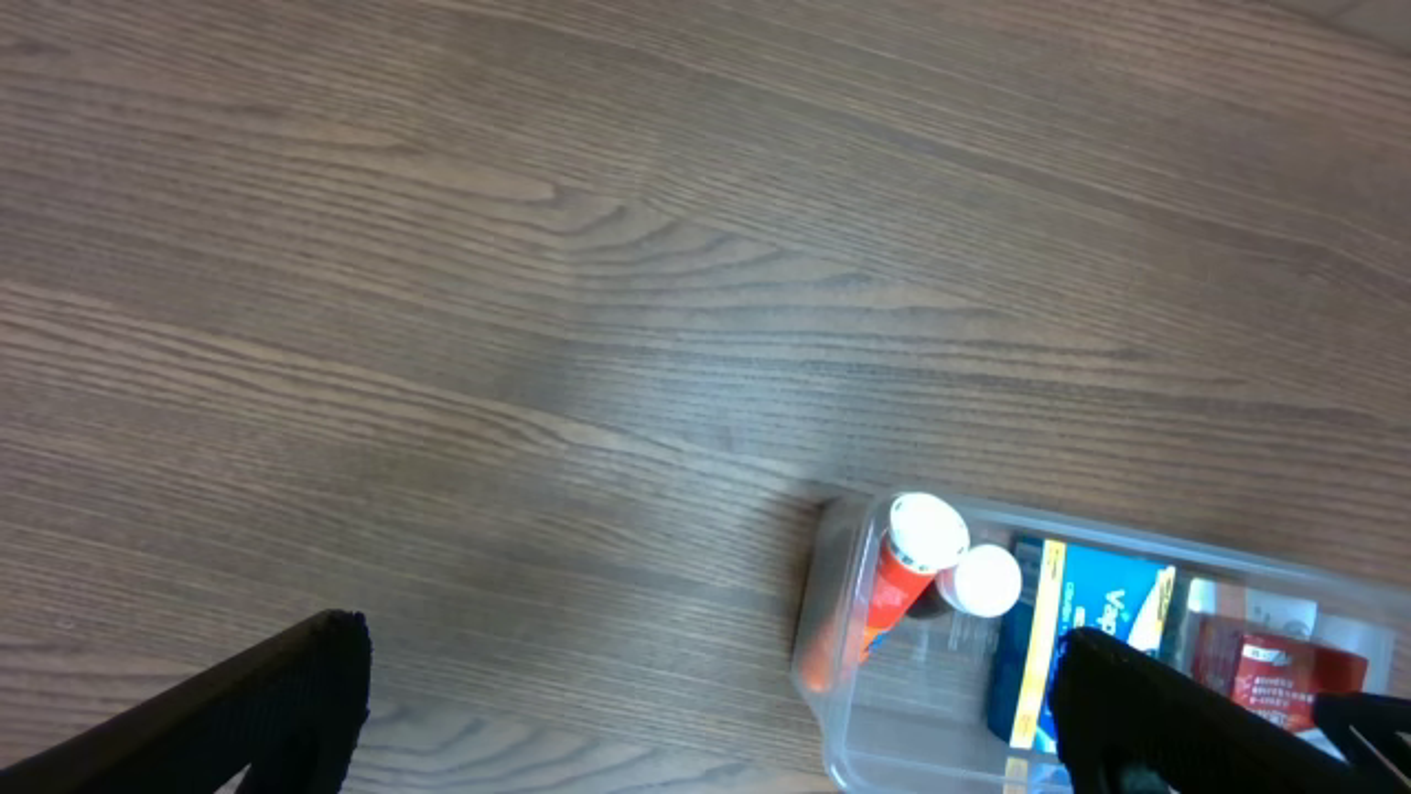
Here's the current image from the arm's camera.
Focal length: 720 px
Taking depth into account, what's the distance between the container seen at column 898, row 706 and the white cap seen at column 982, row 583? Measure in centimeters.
14.6 cm
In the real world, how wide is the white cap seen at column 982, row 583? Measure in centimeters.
3.1 cm
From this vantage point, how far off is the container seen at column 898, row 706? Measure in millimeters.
403 mm
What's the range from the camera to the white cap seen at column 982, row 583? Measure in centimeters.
29.4 cm
